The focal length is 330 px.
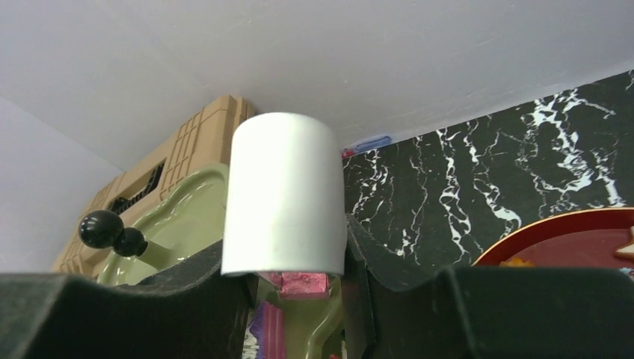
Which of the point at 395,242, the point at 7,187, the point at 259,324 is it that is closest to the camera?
the point at 259,324

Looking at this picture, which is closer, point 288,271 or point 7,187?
point 288,271

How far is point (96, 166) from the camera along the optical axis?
31.50 inches

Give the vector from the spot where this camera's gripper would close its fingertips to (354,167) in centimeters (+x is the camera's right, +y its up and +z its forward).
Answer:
(7.4, 4.5, 44.4)

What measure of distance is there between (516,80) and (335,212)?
0.464m

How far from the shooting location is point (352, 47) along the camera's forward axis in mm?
482

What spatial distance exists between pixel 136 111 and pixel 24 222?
0.325m

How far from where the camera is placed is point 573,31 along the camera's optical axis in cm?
39.2

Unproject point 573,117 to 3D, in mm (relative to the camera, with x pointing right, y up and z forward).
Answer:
(323, 82, 405)

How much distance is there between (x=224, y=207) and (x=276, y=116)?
0.614 feet

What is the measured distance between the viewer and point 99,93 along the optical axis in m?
0.653

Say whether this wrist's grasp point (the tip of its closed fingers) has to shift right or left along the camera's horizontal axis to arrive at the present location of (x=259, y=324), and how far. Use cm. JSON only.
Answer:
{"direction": "left", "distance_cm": 4.6}

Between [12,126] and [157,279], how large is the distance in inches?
34.59

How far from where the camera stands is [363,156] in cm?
59.5

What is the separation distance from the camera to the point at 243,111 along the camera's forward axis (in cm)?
56.7

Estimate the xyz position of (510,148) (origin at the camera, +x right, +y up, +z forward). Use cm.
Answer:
(25.9, 4.6, 43.3)

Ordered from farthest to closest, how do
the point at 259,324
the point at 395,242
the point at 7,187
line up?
1. the point at 7,187
2. the point at 395,242
3. the point at 259,324

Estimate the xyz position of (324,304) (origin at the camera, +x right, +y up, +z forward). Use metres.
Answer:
(0.006, -0.113, 0.300)

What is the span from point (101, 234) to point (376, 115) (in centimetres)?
44.5

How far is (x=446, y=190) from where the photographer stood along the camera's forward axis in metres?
0.453

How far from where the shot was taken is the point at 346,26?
46.0 cm

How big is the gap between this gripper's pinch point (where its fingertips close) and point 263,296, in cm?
22.7

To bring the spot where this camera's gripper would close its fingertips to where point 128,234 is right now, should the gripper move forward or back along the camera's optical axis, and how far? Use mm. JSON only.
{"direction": "forward", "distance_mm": 104}

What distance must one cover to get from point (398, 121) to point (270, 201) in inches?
19.56

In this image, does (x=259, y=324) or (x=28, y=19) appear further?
(x=28, y=19)

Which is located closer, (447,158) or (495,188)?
(495,188)

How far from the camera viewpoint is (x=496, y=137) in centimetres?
45.4
